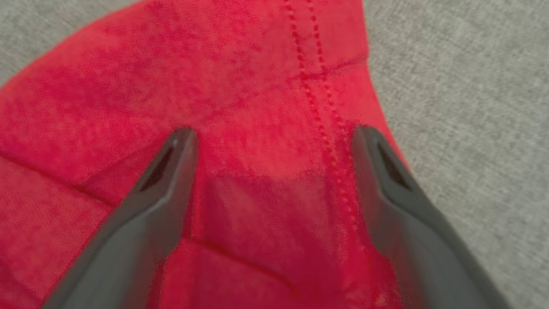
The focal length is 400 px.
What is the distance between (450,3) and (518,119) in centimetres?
3.7

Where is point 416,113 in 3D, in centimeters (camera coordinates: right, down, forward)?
(3.8, -1.1, 10.7)

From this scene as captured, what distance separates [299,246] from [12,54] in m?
0.10

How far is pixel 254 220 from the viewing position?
10.1 centimetres

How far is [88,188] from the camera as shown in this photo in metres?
0.10

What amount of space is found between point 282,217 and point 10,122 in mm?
74

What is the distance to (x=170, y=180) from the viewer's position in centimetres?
8.8

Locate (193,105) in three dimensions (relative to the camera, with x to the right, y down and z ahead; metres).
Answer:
(-0.021, -0.013, 0.102)

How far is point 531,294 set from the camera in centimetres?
10.3

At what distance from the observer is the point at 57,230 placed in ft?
0.31

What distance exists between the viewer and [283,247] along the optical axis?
101 mm

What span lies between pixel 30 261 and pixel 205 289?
0.04 metres

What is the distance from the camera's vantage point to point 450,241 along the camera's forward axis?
7.7 centimetres

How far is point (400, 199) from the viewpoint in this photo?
0.09 meters

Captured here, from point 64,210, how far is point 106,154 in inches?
0.65

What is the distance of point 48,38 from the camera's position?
0.356 ft

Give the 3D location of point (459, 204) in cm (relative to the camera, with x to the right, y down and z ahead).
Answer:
(4.7, 1.3, 10.5)
